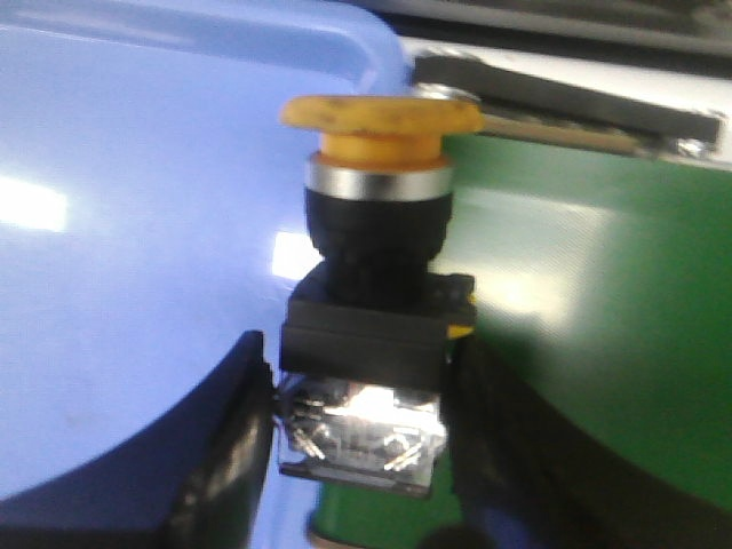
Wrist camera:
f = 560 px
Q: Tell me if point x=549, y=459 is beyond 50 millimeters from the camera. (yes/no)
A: yes
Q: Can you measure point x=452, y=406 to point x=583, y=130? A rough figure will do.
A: I'd say 117 millimeters.
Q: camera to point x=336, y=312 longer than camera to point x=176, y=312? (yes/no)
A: no
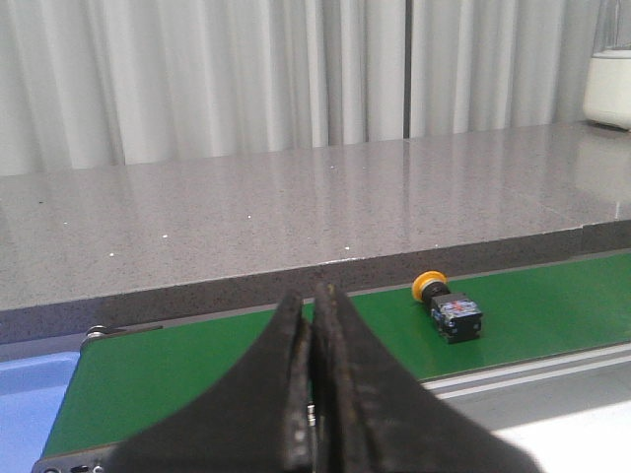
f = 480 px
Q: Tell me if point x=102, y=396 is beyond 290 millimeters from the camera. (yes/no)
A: yes
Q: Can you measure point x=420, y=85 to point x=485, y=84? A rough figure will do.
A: I'd say 186 millimeters.
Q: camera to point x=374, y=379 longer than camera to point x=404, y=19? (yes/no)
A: no
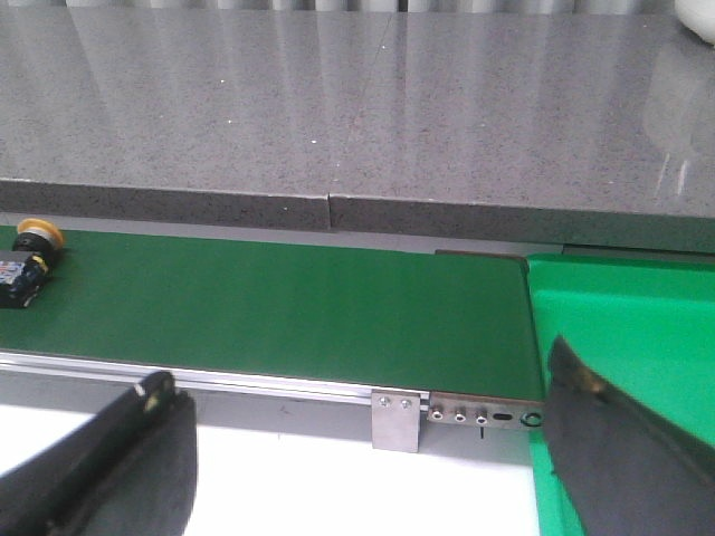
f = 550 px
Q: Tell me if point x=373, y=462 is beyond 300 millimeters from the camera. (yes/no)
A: yes
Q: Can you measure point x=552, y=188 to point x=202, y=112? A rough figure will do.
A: I'd say 422 millimeters.
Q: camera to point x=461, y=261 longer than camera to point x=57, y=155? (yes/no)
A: no
